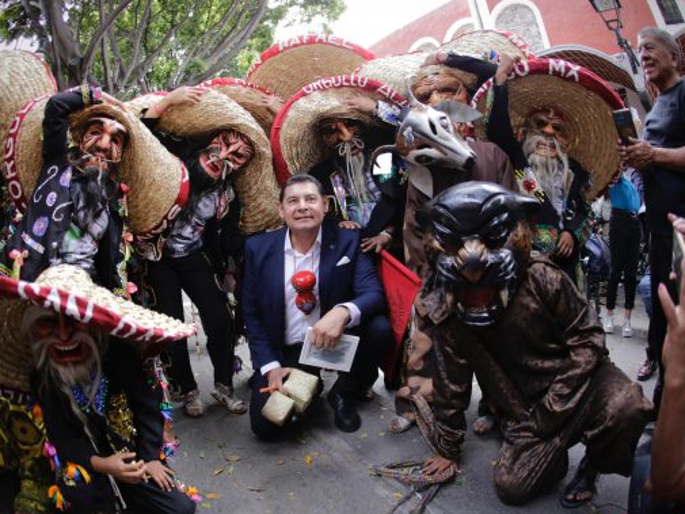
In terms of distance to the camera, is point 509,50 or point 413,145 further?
point 509,50

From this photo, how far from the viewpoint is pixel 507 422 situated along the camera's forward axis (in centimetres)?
267

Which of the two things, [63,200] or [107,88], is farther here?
[107,88]

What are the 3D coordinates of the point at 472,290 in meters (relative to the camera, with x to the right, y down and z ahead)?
(0.53, 0.14, 2.37)

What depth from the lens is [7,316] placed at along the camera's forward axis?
2.29 m

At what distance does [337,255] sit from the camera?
3439mm

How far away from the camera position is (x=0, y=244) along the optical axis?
10.4 ft

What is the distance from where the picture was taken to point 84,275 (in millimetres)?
2357

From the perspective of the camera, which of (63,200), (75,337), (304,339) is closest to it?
(75,337)

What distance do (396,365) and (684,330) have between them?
7.69ft

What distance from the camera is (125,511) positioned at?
8.70 ft

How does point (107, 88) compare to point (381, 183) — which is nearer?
point (381, 183)

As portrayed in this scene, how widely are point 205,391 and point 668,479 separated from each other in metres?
3.39

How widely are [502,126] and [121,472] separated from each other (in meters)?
2.67

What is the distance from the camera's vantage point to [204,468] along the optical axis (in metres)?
3.11

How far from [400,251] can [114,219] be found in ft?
5.85

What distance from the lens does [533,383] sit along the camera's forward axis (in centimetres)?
254

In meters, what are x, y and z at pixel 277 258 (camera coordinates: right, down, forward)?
(-0.40, 0.01, 3.48)

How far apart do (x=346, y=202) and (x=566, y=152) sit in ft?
4.53

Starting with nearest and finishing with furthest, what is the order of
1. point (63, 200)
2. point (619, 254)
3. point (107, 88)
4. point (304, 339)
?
point (63, 200)
point (304, 339)
point (619, 254)
point (107, 88)

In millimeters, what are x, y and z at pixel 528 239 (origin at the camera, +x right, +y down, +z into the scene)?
(763, -72, 2389)

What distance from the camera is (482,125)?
3497mm

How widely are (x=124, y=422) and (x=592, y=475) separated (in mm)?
2072
